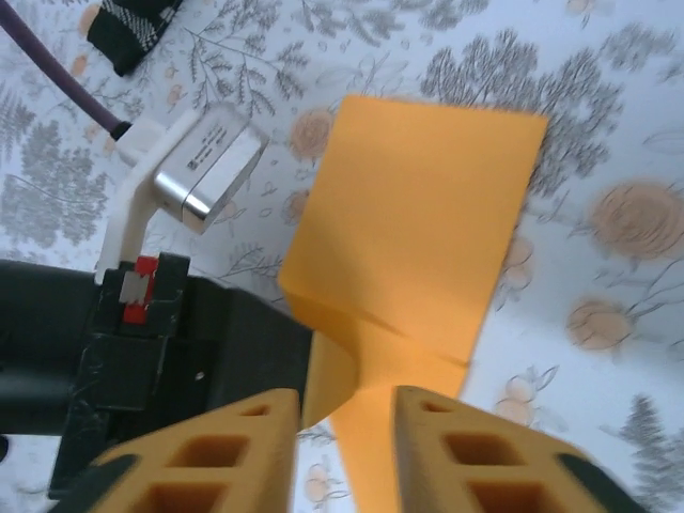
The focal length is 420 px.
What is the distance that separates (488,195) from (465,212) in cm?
1.1

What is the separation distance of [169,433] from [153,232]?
221 mm

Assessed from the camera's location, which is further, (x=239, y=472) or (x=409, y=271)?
(x=409, y=271)

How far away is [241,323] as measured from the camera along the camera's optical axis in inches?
5.81

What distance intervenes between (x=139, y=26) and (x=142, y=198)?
0.218m

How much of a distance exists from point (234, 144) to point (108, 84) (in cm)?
22.4

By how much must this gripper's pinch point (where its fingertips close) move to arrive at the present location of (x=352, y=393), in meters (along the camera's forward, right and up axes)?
(0.089, 0.003, -0.026)

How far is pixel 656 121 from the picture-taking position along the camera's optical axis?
0.148m

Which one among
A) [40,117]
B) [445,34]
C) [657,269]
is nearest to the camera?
[657,269]

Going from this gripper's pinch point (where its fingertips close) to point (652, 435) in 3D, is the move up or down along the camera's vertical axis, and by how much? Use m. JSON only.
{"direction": "down", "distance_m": 0.025}

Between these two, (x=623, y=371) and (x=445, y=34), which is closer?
(x=623, y=371)

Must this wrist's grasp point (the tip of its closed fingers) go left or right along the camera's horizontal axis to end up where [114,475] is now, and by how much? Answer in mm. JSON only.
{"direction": "left", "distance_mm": 33}

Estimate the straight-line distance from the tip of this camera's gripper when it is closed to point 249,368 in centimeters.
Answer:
6.2

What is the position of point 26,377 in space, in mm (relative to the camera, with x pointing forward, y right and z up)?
(122, -93, -36)

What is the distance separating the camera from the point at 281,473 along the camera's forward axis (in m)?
0.077

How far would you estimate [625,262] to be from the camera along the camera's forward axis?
0.147 m

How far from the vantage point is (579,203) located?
0.156 meters

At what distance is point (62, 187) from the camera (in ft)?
1.070

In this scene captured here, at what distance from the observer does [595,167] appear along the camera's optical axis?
155 mm

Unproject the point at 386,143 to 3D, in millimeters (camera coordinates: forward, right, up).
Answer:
(197, 20, 52)

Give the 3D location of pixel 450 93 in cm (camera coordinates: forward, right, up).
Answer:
(18.6, 4.8, 7.2)

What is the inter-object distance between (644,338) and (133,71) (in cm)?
34.2

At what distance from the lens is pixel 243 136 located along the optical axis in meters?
0.162

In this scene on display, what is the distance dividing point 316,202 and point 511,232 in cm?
9.3

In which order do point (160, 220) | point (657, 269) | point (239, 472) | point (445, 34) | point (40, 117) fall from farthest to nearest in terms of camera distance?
point (40, 117), point (160, 220), point (445, 34), point (657, 269), point (239, 472)

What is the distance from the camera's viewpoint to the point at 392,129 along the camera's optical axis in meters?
0.197

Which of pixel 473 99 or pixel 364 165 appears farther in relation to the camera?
pixel 364 165
